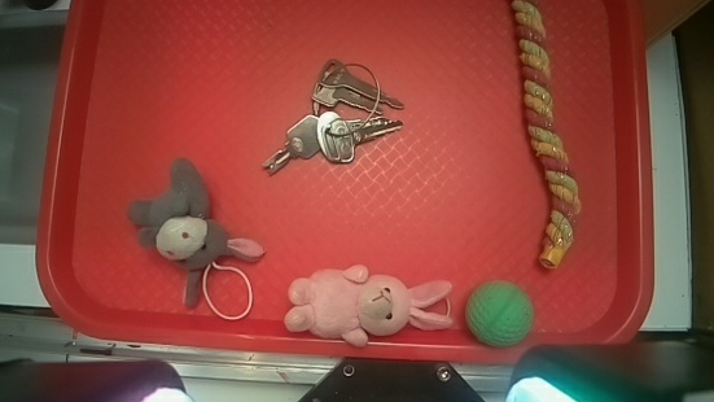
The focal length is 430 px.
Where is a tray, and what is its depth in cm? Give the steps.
Position in the image: (87, 285)
Endpoints: (52, 125), (644, 153)
Span in pixels = sqrt((644 - 52)^2 + (153 - 125)^2) = 593 px
True span ≈ 42.2 cm
Distance from the camera = focal length * true span / span in pixels = 430 * 42.2 / 593 = 30.6 cm
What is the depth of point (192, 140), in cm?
30.6
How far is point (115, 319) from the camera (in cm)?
28.8
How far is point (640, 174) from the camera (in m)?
0.285
